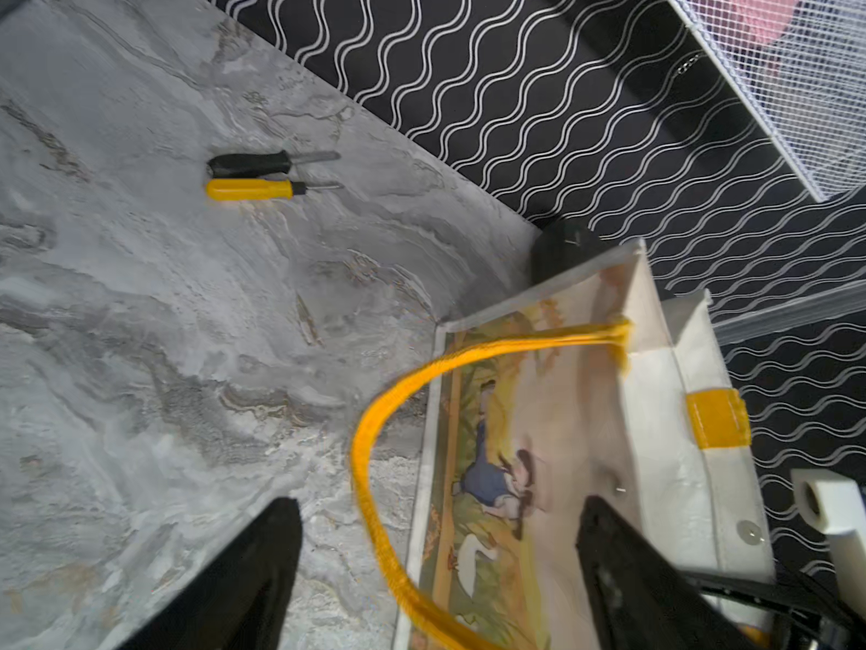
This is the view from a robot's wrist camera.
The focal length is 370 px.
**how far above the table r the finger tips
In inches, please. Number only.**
9.9

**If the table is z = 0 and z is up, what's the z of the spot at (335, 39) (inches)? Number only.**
1.3

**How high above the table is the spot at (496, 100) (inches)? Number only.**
3.7

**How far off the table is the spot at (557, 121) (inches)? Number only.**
4.9

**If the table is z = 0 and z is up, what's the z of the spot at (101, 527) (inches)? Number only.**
0.0

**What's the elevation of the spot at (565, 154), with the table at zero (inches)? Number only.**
3.9

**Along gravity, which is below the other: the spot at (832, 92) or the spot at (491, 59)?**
spot at (491, 59)

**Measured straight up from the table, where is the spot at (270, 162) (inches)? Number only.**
0.6

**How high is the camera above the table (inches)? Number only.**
13.5

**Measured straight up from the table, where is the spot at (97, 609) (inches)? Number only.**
0.0

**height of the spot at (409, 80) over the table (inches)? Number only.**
1.9

